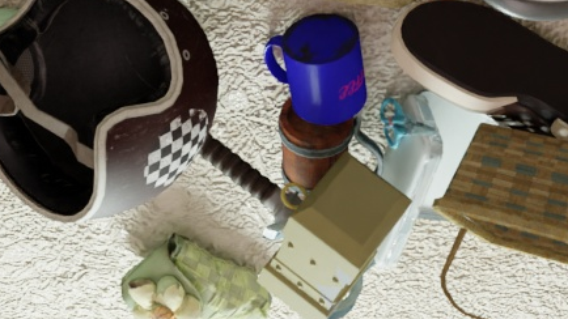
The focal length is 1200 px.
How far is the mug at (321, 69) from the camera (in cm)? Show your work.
Endpoints: (322, 13), (322, 126)
Actual span ~ 11.6 cm
Span in the image = 126 - 13 = 113 px
Depth = focal length * actual span / span in the image = 1200 * 11.6 / 113 = 123.2 cm
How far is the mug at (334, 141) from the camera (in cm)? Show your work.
Endpoints: (288, 99), (288, 201)
Actual span ~ 11.2 cm
Span in the image = 201 - 99 = 102 px
Depth = focal length * actual span / span in the image = 1200 * 11.2 / 102 = 131.8 cm
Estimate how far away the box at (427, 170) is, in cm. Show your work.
Endpoints: (461, 107), (375, 268)
Actual span ~ 20.2 cm
Span in the image = sqrt((461 - 375)**2 + (268 - 107)**2) = 183 px
Depth = focal length * actual span / span in the image = 1200 * 20.2 / 183 = 132.5 cm
